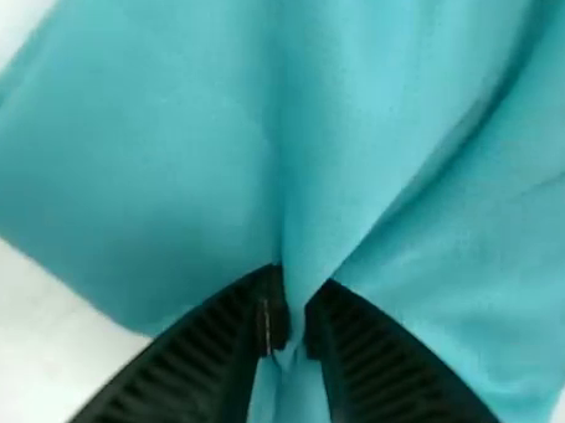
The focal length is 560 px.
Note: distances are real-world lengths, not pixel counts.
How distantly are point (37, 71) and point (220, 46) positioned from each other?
38 mm

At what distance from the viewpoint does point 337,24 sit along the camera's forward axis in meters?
0.113

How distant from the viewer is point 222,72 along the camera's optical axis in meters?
0.122

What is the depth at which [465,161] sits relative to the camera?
5.17 inches

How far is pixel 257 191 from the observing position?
0.131 m

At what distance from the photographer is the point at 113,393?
0.091m

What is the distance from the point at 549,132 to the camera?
127mm

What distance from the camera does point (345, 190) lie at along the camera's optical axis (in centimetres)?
12.4

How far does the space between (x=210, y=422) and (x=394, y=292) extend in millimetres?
66

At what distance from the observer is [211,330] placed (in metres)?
0.108

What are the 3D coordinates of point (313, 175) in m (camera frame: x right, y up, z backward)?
(0.007, 0.008, -0.125)

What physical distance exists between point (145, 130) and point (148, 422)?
0.208ft

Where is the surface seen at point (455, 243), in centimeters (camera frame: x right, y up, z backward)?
(4.3, -0.8, -13.6)

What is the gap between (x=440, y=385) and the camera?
91mm

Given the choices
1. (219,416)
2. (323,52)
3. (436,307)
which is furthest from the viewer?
(436,307)

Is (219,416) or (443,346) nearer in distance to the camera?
(219,416)

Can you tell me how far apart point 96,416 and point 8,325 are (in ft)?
0.271

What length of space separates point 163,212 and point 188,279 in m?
0.020

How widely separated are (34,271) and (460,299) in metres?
0.109

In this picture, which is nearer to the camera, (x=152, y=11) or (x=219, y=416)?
(x=219, y=416)

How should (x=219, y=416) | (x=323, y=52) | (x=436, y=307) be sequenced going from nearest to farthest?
(x=219, y=416), (x=323, y=52), (x=436, y=307)

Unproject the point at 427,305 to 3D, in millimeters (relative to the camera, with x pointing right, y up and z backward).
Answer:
(37, -24, -142)
